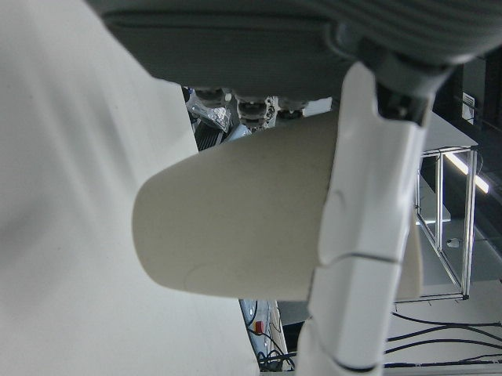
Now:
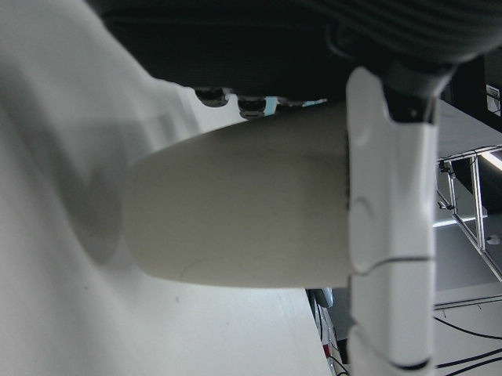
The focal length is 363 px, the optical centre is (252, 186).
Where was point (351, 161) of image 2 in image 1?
moved
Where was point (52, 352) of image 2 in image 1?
out of view
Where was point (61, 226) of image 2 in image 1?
out of view
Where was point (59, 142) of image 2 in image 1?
out of view
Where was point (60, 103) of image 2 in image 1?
out of view
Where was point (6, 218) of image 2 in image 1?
out of view
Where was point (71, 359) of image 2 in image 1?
out of view
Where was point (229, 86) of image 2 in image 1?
on the gripper
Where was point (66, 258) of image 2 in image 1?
out of view
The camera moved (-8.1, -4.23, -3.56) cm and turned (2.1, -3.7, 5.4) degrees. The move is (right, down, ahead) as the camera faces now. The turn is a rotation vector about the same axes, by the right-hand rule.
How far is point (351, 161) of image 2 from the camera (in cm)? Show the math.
Match in image 1: it moved, so can't triangulate
Estimated depth ≈ 8.0 cm
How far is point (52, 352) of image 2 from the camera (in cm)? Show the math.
Match in image 1: out of view, so can't triangulate
Estimated depth ≈ 12.0 cm
